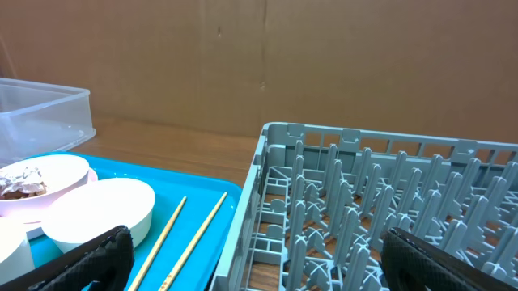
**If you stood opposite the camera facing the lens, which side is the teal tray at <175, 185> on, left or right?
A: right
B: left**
A

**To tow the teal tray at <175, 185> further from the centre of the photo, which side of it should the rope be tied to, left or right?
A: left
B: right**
A

